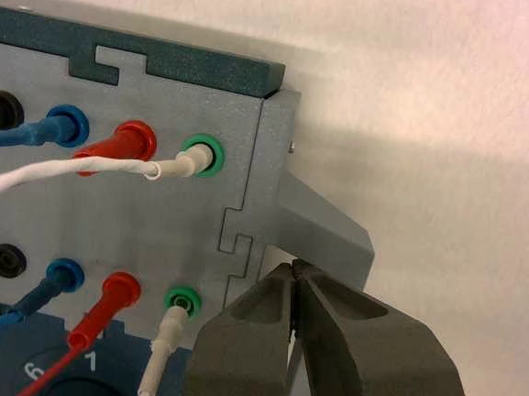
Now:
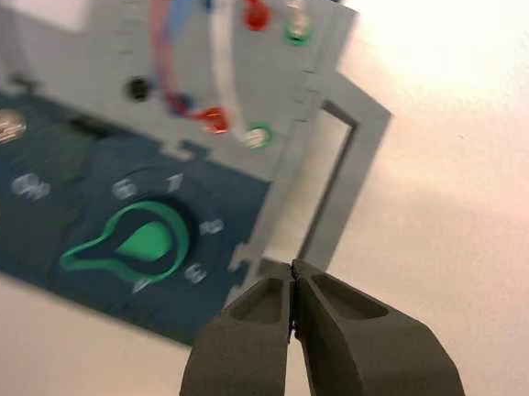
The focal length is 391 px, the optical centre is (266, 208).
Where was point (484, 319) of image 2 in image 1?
out of view
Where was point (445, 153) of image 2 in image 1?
out of view
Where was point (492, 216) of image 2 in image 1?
out of view
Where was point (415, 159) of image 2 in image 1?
out of view
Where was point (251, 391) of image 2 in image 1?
on the gripper
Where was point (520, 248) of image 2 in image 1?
out of view
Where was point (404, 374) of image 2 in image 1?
on the gripper
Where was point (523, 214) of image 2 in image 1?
out of view
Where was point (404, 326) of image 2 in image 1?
on the gripper
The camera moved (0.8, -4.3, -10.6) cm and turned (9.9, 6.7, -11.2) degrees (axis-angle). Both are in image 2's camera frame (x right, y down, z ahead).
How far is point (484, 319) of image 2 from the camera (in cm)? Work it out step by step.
Match in image 1: out of view, so can't triangulate
Estimated depth: about 23.3 cm
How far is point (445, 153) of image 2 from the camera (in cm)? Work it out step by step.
Match in image 1: out of view, so can't triangulate
Estimated depth: about 22.1 cm
